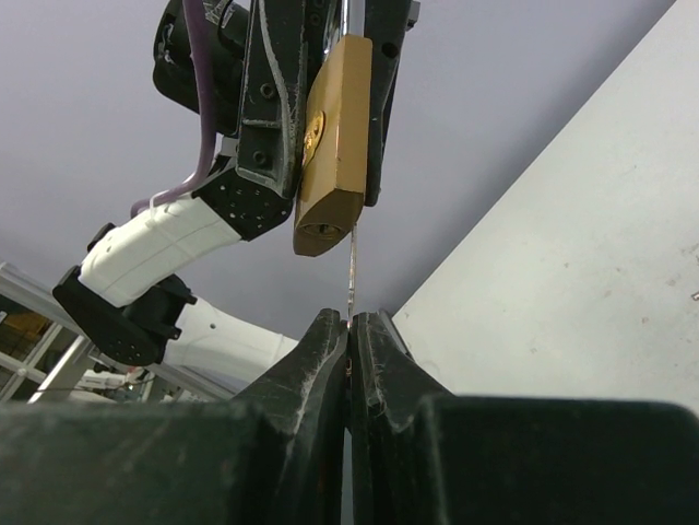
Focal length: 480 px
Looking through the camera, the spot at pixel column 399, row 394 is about 8.1 centimeters away.
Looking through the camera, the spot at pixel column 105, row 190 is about 70.9 centimeters away.
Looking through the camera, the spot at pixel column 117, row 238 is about 42.5 centimeters away.
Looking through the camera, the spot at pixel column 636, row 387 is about 43.6 centimeters away.
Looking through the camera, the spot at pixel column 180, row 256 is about 41.5 centimeters away.
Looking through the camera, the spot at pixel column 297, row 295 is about 83.8 centimeters away.
